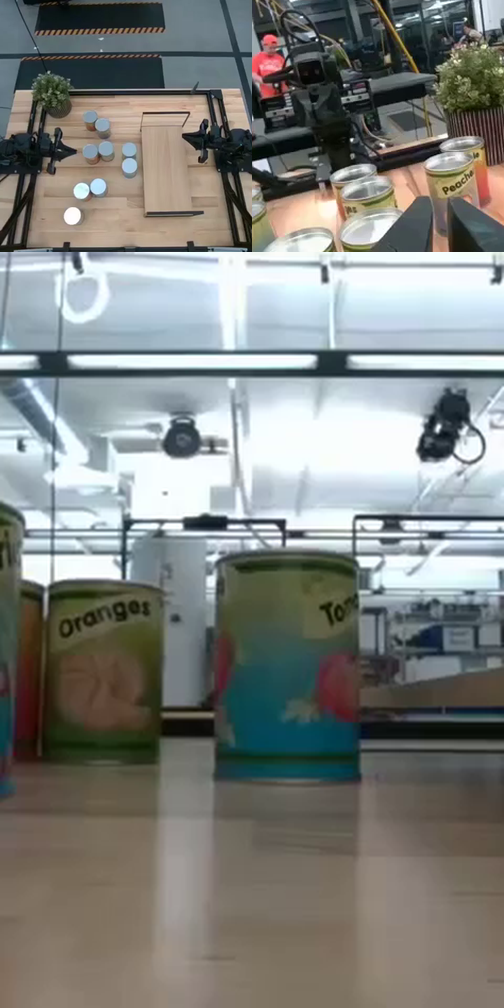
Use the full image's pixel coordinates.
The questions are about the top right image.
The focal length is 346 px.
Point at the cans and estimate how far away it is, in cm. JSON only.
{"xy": [371, 196], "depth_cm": 40.5}
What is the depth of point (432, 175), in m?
0.45
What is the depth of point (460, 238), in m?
0.09
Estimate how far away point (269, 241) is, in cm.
41.9
